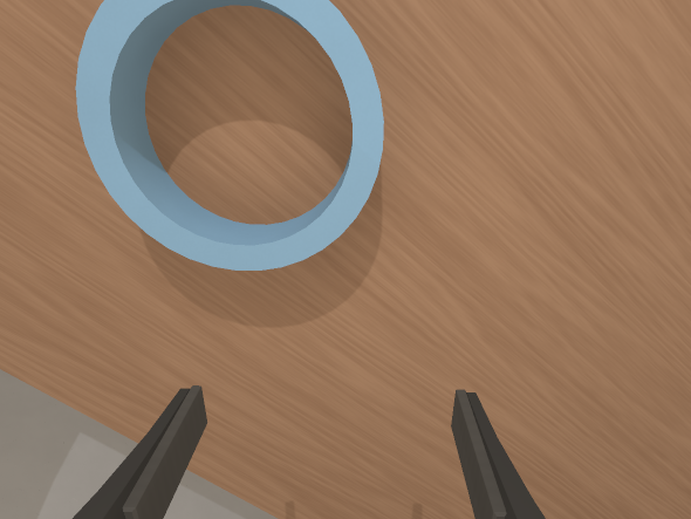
(1) How far is point (302, 91) located from point (435, 270)? [m] Just the number.
Solution: 0.087
(2) camera to point (435, 270) distance pls
[m] Just the number.
Solution: 0.180
(3) Point (649, 110) and point (276, 347): how much farther off is the second one? [m] Just the number.
Solution: 0.043
